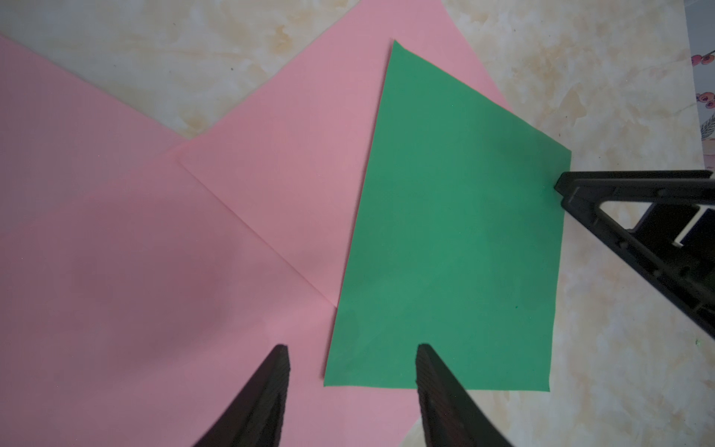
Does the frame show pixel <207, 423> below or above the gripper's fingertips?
below
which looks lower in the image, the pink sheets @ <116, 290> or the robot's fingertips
the robot's fingertips
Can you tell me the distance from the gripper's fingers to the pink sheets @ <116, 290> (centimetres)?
9.9
